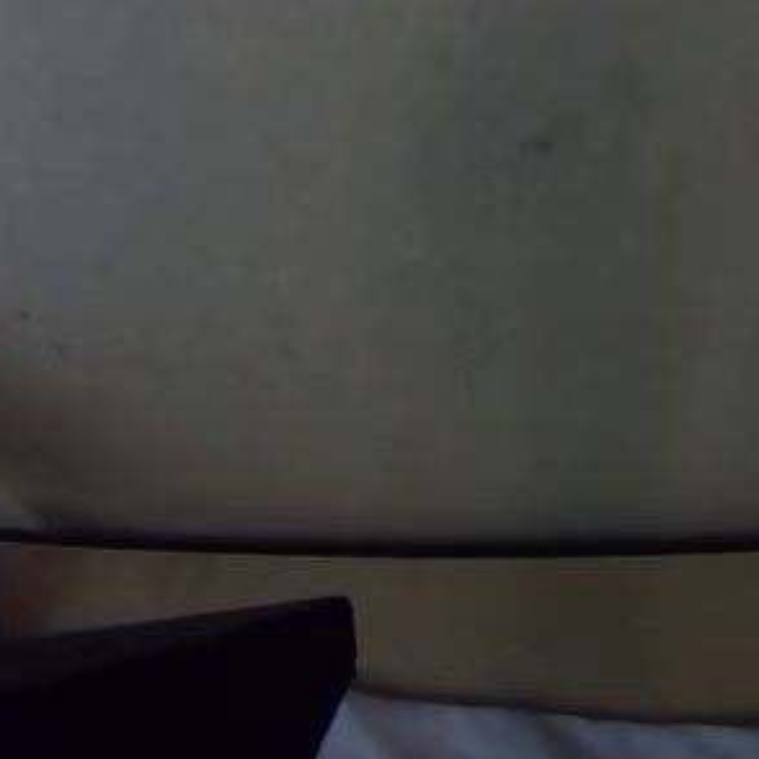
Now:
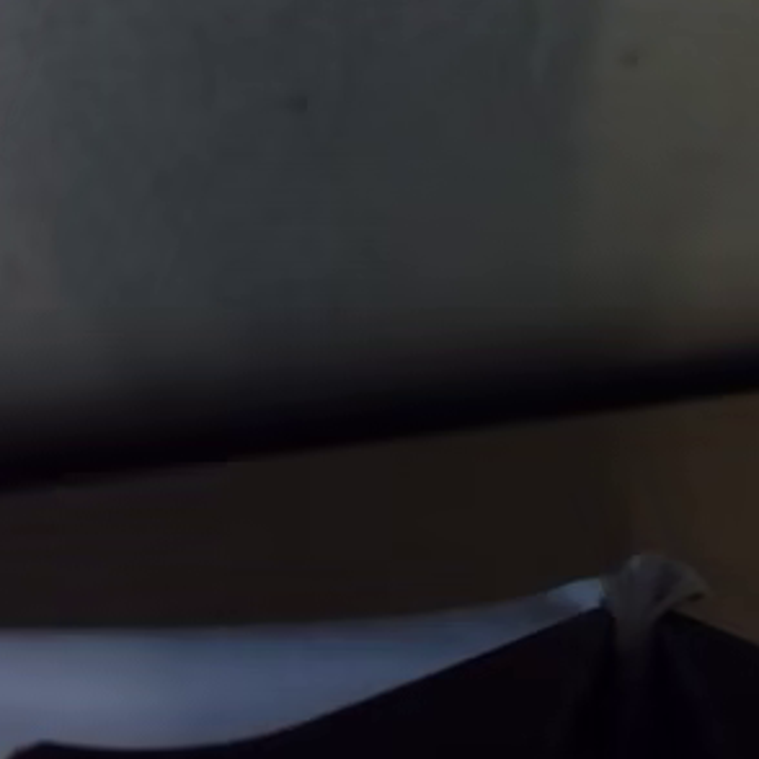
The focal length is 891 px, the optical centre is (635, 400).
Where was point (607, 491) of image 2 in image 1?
out of view
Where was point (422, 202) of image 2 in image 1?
[718, 420]
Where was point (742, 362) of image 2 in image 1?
out of view
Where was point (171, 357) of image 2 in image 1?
[547, 485]
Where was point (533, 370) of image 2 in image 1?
[752, 520]
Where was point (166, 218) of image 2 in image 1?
[583, 409]
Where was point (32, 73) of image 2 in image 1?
[544, 328]
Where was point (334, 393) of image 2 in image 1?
[635, 521]
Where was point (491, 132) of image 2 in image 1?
out of view
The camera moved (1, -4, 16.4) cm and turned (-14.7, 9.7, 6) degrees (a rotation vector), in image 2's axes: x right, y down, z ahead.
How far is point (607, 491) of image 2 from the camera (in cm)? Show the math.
Match in image 1: out of view, so can't triangulate
Depth by eye ≈ 19.3 cm
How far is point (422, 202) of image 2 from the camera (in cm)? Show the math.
Match in image 1: (718, 420)
Lens distortion: too large to triangulate
Depth by eye ≈ 15.4 cm
